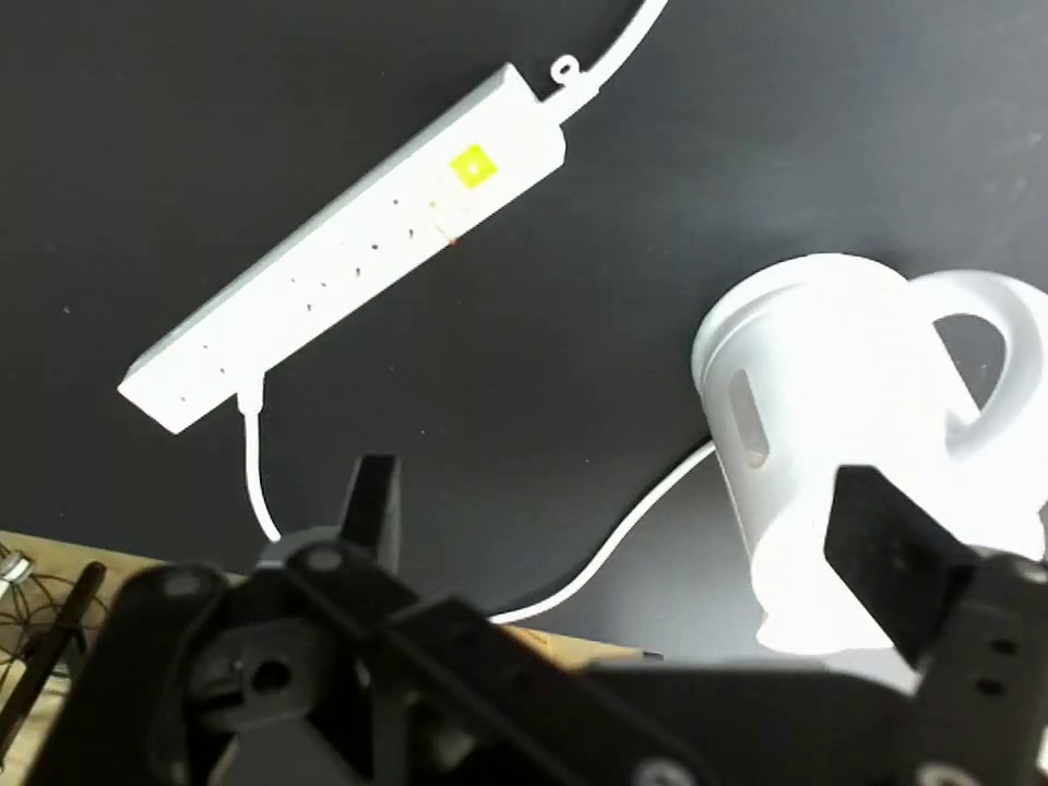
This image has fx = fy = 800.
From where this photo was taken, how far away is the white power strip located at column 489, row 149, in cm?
41.2cm

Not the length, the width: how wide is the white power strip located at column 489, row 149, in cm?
5.7cm

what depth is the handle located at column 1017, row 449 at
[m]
0.323m

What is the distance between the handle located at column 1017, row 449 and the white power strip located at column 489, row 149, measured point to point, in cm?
27.2cm

